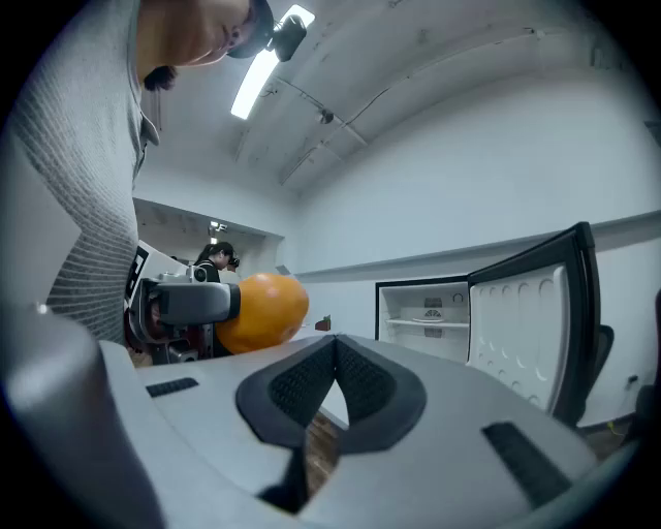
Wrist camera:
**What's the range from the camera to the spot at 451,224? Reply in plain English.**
It's roughly 1.05 m from the lens.

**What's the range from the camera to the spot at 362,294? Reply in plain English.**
It's roughly 1.60 m from the lens.

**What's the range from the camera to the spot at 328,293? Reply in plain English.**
It's roughly 1.96 m from the lens.

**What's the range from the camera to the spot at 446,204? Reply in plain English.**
It's roughly 1.10 m from the lens.

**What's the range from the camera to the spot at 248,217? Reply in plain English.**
It's roughly 2.27 m from the lens.

